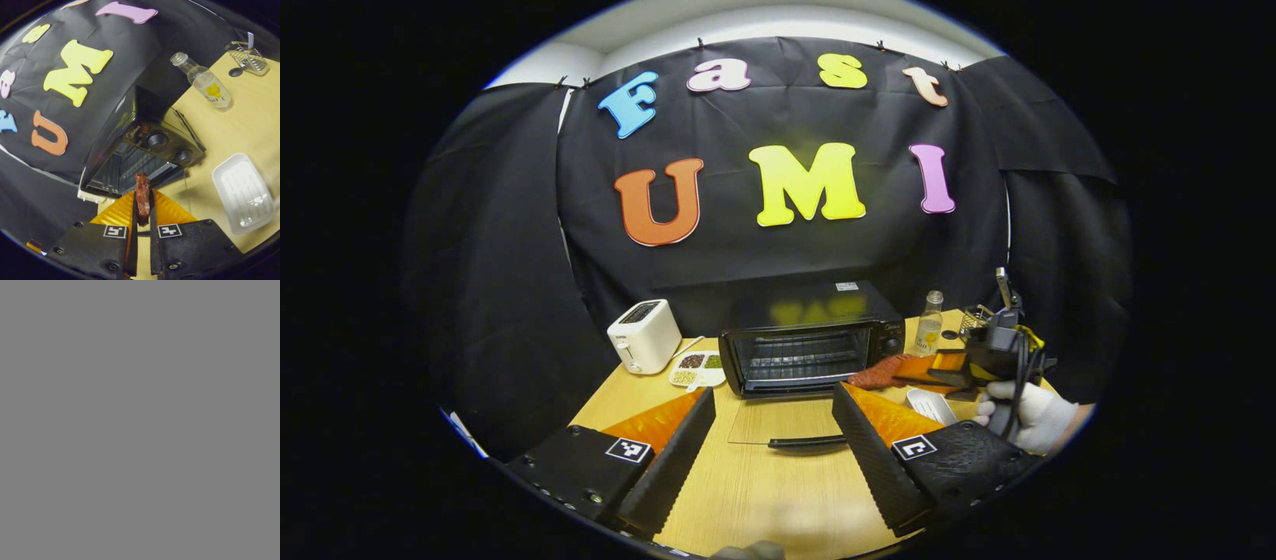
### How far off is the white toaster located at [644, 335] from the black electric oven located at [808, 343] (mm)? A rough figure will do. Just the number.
386

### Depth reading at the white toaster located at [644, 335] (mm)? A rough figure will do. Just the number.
509

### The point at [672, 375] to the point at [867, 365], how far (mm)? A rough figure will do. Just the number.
436

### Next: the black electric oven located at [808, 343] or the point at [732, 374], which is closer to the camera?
point at [732, 374]

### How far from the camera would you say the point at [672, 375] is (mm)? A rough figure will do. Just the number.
522

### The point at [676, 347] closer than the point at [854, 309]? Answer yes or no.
No.

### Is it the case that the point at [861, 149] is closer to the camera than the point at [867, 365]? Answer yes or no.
No.

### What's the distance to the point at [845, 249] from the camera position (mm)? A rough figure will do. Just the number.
723

